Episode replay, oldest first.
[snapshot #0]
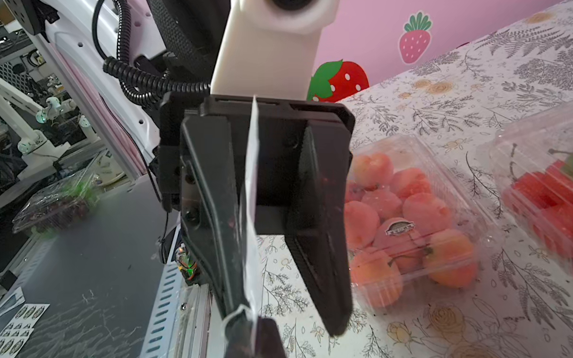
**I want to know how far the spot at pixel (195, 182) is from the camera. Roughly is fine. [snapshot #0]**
13 centimetres

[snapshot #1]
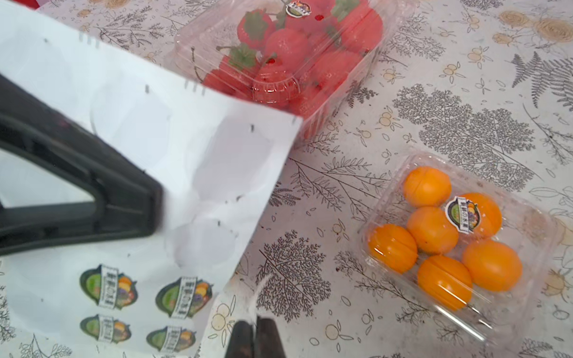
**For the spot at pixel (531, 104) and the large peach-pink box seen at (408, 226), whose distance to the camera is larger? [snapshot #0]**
The spot at pixel (531, 104)

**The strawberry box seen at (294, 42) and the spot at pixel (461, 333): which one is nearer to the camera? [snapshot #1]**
The spot at pixel (461, 333)

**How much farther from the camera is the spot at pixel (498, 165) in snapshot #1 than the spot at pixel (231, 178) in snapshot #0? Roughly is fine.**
18 centimetres

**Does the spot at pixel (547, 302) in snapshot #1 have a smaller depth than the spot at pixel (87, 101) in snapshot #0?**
Yes

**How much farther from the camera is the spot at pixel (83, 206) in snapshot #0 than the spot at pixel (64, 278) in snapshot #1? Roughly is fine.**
58 centimetres

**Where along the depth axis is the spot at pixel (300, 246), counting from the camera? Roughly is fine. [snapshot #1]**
27 centimetres

